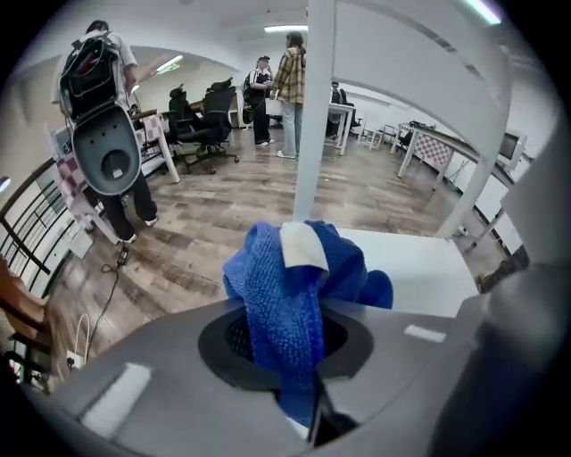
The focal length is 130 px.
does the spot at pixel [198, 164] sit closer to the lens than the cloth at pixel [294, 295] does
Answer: No.
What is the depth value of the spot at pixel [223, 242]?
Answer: About 717 mm.
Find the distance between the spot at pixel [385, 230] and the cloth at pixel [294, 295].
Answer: About 1009 mm.
